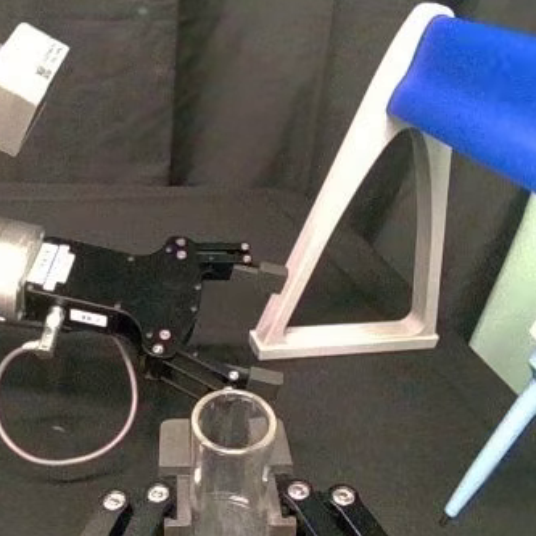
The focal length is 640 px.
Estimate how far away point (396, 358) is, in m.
0.532
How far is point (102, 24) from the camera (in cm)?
72.2
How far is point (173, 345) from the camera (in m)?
0.339
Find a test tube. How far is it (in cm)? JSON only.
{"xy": [230, 422], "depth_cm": 14.3}
